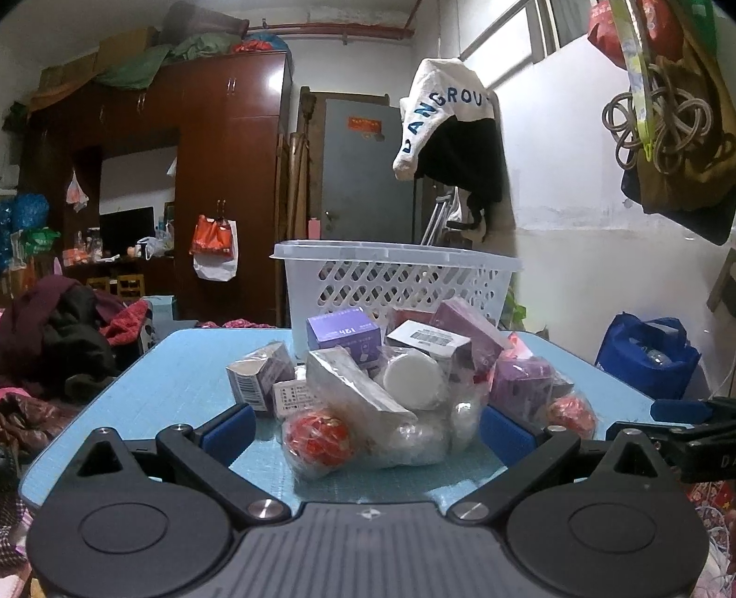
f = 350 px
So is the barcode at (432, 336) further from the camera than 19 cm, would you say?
yes
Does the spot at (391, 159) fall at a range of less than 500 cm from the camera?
yes
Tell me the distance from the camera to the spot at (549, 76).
93.4 cm
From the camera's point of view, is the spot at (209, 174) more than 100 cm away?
yes
